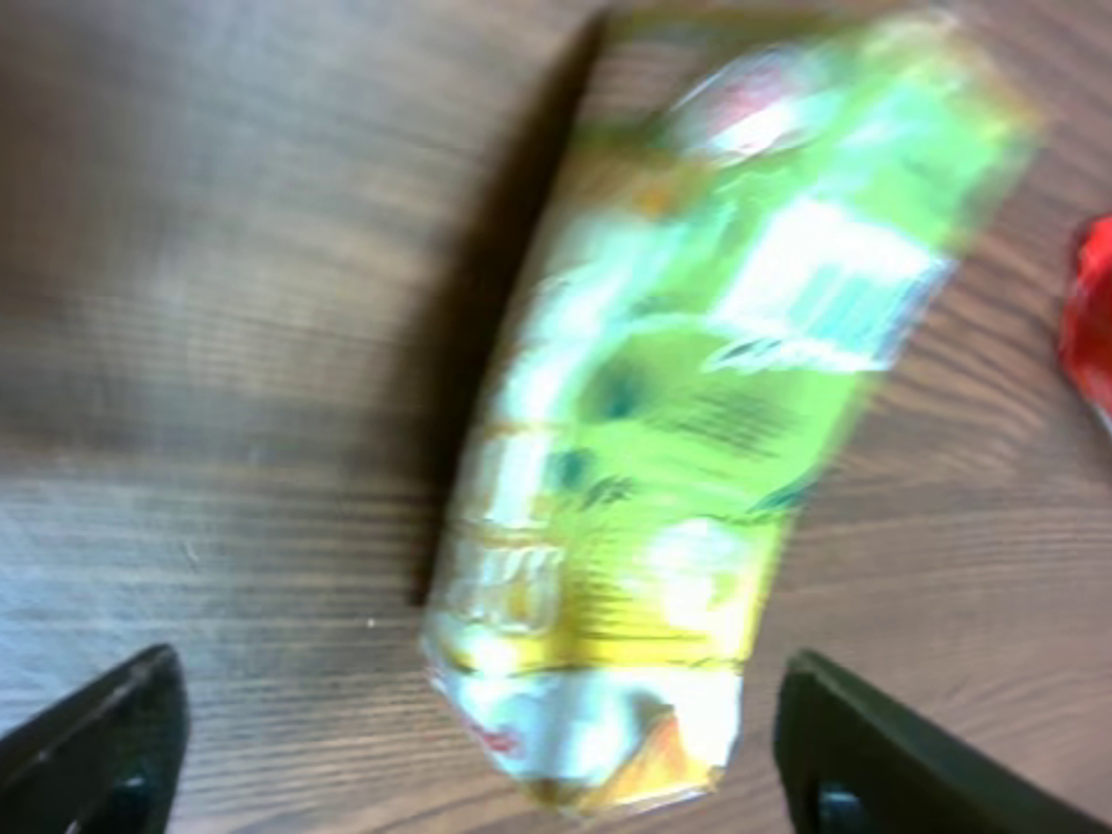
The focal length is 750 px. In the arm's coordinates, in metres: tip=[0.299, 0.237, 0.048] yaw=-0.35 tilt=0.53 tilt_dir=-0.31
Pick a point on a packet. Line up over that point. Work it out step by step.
Packet: pixel (800, 142)
Going straight down, the gripper lands at: (332, 508)
Offset right in the picture ≈ 0.055 m
Offset up in the picture ≈ 0.064 m
Picture right, in the arm's axes = (cos(yaw), sin(yaw)) = (cos(-0.35), sin(-0.35)) = (0.939, -0.343)
Picture up, in the arm's axes = (-sin(yaw), cos(yaw)) = (0.343, 0.939)
Move = offset right × picture right + offset up × picture up = 0.055 × (0.939, -0.343) + 0.064 × (0.343, 0.939) = (0.074, 0.041) m
New position = tip + move = (0.299, 0.237) + (0.074, 0.041) = (0.373, 0.278) m
Length of the move = √(0.074² + 0.041²) = 0.085 m
Lined up before the move (within 0.02 m)? 0.085 ≥ 0.02, so no
